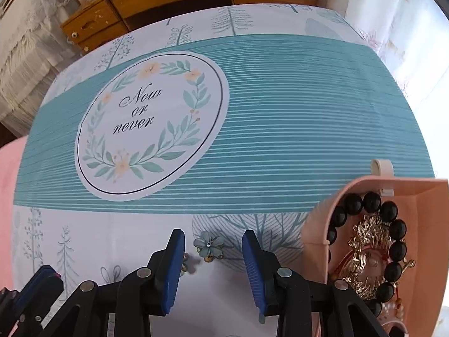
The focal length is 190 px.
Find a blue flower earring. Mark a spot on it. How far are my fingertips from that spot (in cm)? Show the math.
Where the fingertips would meet: pixel (212, 242), depth ≈ 12.9 cm
Blue flower earring: pixel (209, 247), depth ≈ 13.5 cm
Ahead = object depth − fingertip depth = 13.5 − 12.9 = 0.6 cm
Right of the fingertips ≈ -0.2 cm
Down from the fingertips ≈ 0.6 cm
Straight-line distance = √(ahead² + right² + down²) = √(0.6² + (-0.2)² + 0.6²) = 0.9 cm
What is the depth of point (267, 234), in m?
0.134
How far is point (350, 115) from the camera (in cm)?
14.1
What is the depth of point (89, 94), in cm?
23.3
